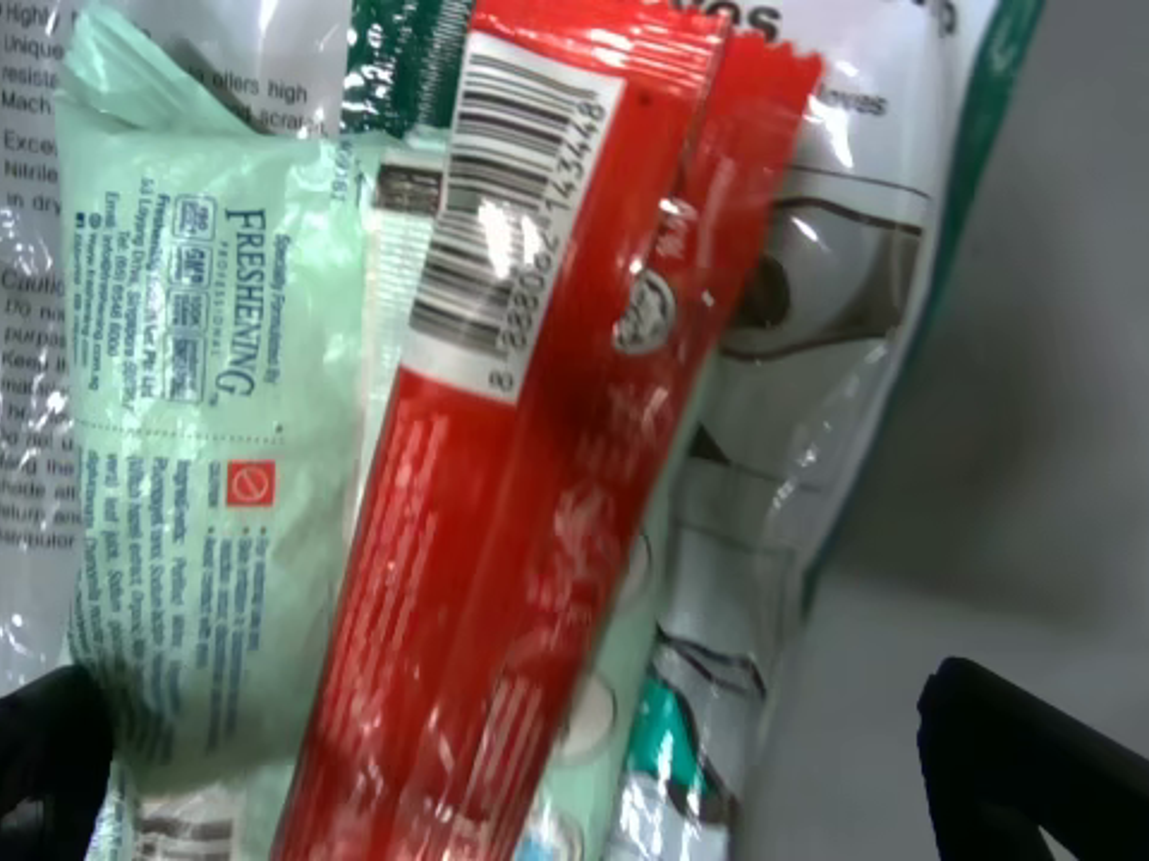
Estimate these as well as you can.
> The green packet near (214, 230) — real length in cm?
8.2
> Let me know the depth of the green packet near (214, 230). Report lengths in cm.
8.2
